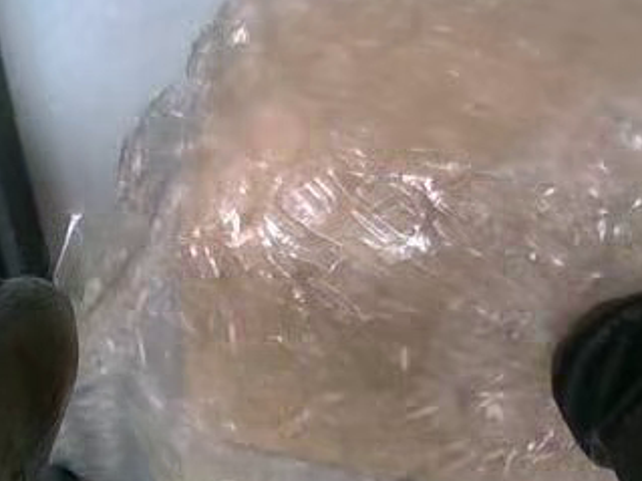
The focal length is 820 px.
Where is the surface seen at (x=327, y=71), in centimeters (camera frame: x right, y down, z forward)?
(0.1, -2.4, 11.6)

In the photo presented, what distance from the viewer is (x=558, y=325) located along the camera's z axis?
108 millimetres

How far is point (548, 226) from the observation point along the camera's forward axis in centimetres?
10.5

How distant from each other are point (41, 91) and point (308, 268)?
60.7 centimetres

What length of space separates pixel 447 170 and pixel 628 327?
0.030m

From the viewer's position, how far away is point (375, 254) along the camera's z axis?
0.362ft

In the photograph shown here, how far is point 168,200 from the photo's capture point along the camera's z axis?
123 mm

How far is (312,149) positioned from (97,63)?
570 millimetres

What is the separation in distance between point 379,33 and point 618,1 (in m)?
0.032

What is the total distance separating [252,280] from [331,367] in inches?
0.68

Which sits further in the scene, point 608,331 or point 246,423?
point 246,423

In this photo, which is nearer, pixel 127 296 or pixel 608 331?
pixel 608 331

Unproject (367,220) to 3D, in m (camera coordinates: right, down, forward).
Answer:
(0.006, -0.003, 0.110)

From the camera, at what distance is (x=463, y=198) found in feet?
0.351

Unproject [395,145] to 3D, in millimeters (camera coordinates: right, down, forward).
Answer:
(10, -13, 110)

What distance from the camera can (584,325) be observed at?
10.2 cm

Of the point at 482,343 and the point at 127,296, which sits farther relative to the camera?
the point at 127,296

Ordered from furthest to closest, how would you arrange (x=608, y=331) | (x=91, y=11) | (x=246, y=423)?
(x=91, y=11)
(x=246, y=423)
(x=608, y=331)

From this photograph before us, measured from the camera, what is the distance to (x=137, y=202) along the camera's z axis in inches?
5.26

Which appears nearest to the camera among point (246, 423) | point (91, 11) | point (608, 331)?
point (608, 331)

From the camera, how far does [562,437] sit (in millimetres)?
114

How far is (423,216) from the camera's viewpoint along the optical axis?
4.26 inches

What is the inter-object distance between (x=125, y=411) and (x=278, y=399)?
3.6 centimetres
